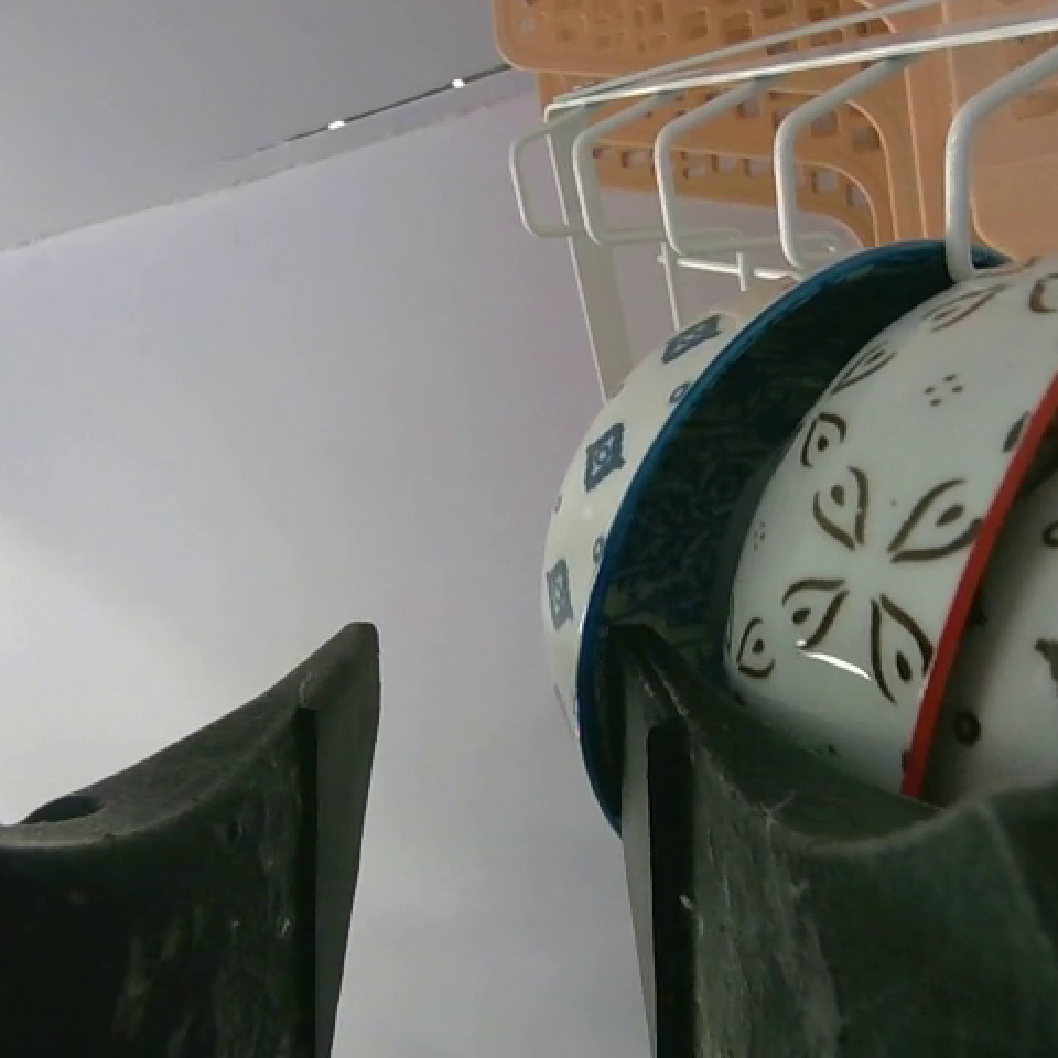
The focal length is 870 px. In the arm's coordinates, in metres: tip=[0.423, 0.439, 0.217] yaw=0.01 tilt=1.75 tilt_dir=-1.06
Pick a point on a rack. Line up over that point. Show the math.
Rack: pixel (737, 76)
Where the gripper would land: (566, 637)
Error right in the image ≈ 0.032 m
Error up in the image ≈ -0.119 m (as if seen from straight overhead; perspective puts the point's pixel above the landing spot)
Image right, in the arm's axes = (cos(yaw), sin(yaw)) = (cos(0.01), sin(0.01)) = (1.000, 0.010)
Image up, in the arm's axes = (-sin(yaw), cos(yaw)) = (-0.010, 1.000)
Move = error right × image right + error up × image up = 0.032 × (1.000, 0.010) + (-0.119) × (-0.010, 1.000) = (0.033, -0.119) m
Goal = tip + move = (0.423, 0.439) + (0.033, -0.119) = (0.456, 0.320) m
Distance to move = √(0.033² + (-0.119)²) = 0.123 m
Already lined up (within 0.02 m)? 0.123 ≥ 0.02, so no
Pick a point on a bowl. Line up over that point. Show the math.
Bowl: pixel (889, 497)
Where the gripper would land: (566, 637)
Error right in the image ≈ -0.042 m (as if seen from straight overhead; perspective puts the point's pixel right of the landing spot)
Error up in the image ≈ -0.013 m (as if seen from straight overhead; perspective puts the point's pixel above the landing spot)
Image right, in the arm's axes = (cos(yaw), sin(yaw)) = (cos(0.01), sin(0.01)) = (1.000, 0.010)
Image up, in the arm's axes = (-sin(yaw), cos(yaw)) = (-0.010, 1.000)
Move = error right × image right + error up × image up = -0.042 × (1.000, 0.010) + (-0.013) × (-0.010, 1.000) = (-0.042, -0.013) m
Goal = tip + move = (0.423, 0.439) + (-0.042, -0.013) = (0.381, 0.426) m
Distance to move = √((-0.042)² + (-0.013)²) = 0.044 m
Already lined up (within 0.02 m)? 0.044 ≥ 0.02, so no
